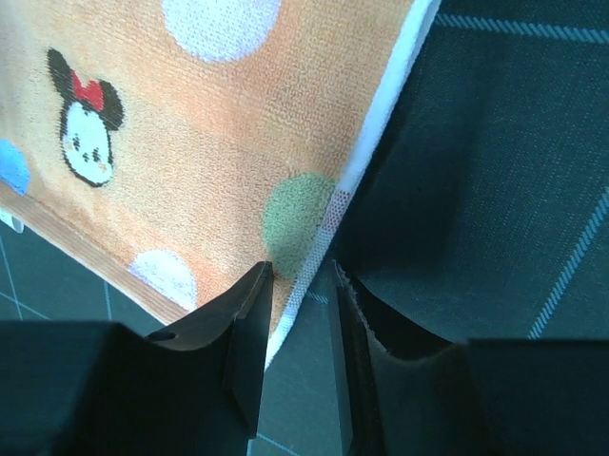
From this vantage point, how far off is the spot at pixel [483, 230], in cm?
12.2
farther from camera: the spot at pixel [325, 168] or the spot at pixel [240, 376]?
spot at pixel [325, 168]
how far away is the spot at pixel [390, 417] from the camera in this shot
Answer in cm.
5.8
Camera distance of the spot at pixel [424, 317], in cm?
14.3
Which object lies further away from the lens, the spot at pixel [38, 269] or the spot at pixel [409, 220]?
spot at pixel [38, 269]
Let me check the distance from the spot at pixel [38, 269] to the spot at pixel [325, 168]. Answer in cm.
23.2
